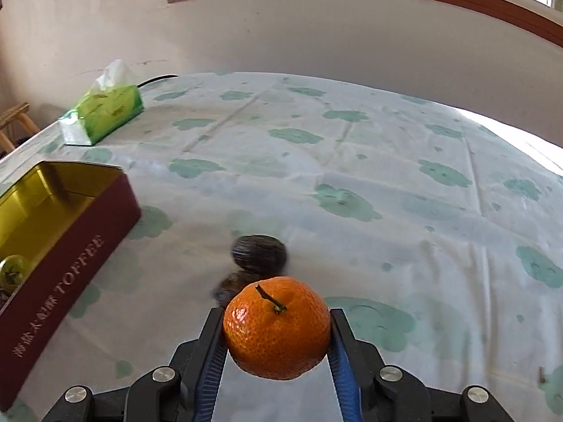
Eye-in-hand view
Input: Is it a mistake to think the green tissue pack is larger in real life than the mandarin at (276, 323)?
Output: no
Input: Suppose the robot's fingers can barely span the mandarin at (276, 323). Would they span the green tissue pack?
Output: no
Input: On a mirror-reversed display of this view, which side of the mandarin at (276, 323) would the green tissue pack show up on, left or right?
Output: right
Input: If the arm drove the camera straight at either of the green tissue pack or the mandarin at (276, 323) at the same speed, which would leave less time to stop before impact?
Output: the mandarin
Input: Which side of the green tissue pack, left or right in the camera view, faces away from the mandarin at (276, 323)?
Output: left
